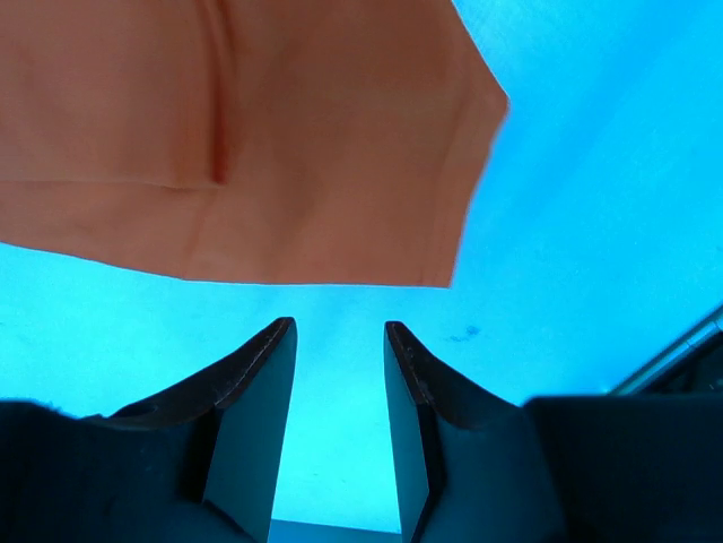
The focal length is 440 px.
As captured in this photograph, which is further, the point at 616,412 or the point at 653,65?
the point at 653,65

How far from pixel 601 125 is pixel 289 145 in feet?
0.459

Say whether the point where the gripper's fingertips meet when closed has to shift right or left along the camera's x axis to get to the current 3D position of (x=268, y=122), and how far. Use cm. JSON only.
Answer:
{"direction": "left", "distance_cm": 3.1}

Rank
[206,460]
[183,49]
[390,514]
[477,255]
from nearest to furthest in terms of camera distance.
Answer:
1. [206,460]
2. [183,49]
3. [477,255]
4. [390,514]

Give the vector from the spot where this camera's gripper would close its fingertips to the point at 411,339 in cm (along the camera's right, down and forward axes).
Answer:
(2.1, 0.0, -2.7)

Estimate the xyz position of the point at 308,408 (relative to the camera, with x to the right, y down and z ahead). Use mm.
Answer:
(-34, 93, 314)

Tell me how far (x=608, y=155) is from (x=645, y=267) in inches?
3.30

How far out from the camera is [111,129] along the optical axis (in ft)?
0.592

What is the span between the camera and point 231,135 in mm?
184

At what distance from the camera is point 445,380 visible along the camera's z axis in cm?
9.2

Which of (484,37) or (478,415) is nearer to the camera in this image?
(478,415)

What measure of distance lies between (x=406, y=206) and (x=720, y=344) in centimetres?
26.3

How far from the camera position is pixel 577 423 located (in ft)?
0.109

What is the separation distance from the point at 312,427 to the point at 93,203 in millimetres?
213

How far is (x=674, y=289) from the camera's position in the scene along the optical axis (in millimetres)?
265

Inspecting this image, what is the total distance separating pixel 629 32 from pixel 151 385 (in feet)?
1.037

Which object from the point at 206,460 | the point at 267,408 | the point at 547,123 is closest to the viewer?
the point at 206,460

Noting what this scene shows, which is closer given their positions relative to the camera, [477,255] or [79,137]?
[79,137]

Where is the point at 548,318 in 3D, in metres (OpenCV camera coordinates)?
(0.119, 0.025, 0.273)

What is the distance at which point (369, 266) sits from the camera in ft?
0.771

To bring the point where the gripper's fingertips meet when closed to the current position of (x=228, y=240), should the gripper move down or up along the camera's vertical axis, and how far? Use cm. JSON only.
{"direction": "up", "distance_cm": 3.6}

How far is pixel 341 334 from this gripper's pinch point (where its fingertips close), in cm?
12.1

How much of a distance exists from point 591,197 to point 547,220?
23mm

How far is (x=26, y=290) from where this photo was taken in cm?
23.3

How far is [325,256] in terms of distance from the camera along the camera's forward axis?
0.752 feet

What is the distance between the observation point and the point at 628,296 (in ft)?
0.875

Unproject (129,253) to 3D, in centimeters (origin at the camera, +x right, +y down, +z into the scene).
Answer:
(-11.4, -1.2, 22.0)
